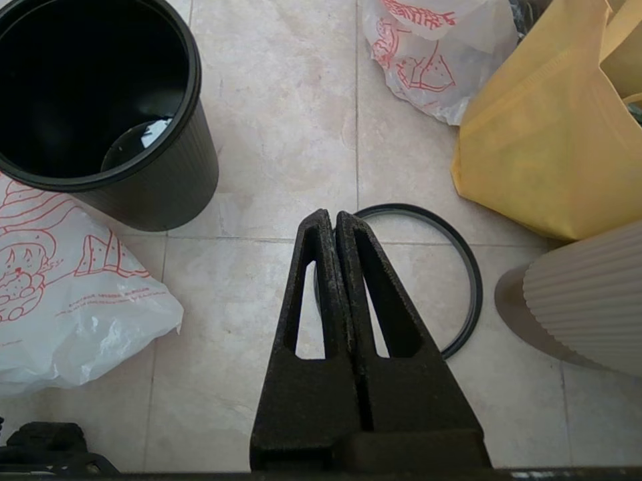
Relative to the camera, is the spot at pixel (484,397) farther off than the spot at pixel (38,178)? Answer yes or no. Yes.
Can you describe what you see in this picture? My closed black gripper is above a beige tiled floor with a black ring on it, surrounded by an open black bin, white plastic bags with red printing, a yellow bag and a ribbed greyish-beige container.
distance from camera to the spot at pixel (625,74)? About 488 millimetres.
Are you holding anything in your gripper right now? No, my gripper's fingers are closed together with nothing visible between them.
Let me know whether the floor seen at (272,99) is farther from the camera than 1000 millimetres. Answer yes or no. No.
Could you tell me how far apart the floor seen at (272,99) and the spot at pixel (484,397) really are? About 577 millimetres.
